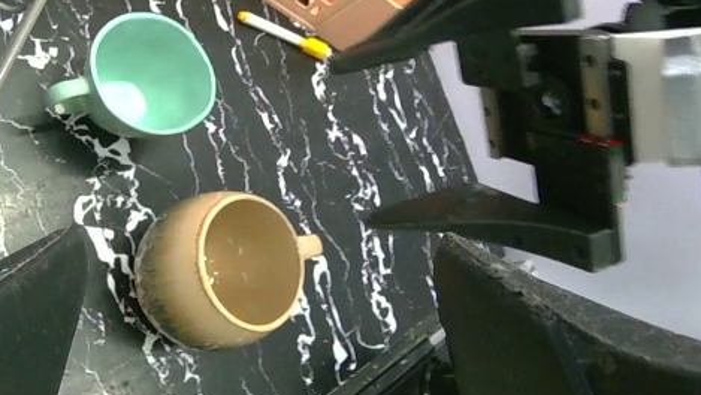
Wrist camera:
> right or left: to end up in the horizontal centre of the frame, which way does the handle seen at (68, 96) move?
right
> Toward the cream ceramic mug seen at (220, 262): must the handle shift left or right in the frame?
right
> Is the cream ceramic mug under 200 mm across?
yes
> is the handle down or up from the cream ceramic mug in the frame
up
